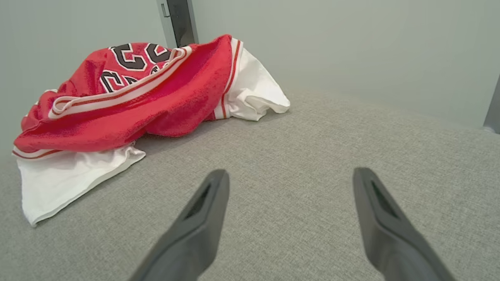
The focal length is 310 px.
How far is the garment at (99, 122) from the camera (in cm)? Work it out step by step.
Physical span ≈ 31.4 cm
Endpoints: (17, 160), (250, 54)
Span in pixels = sqrt((250 - 17)^2 + (160 - 54)^2) = 256 px
Depth = focal length * physical span / span in pixels = 310 * 31.4 / 256 = 38.0 cm
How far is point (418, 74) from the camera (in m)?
0.702
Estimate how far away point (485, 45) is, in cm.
59.4
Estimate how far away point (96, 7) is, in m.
0.771
